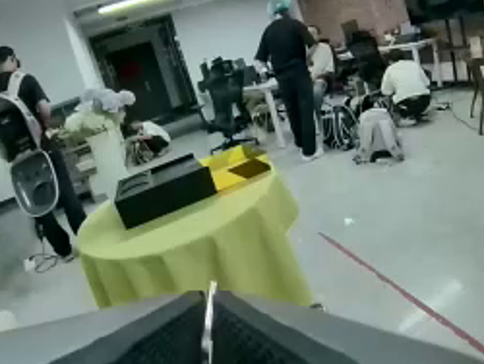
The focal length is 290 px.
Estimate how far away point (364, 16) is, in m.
4.665
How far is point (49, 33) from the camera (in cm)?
336.5
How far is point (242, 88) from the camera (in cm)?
345.5
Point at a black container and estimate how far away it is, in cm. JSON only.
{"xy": [165, 194], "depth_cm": 72.2}
